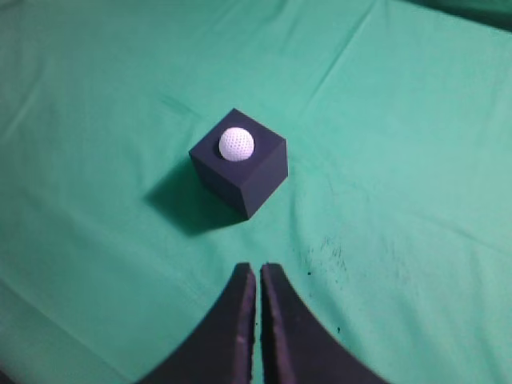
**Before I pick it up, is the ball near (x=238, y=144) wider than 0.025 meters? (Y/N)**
Y

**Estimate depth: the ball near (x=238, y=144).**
43.8 centimeters

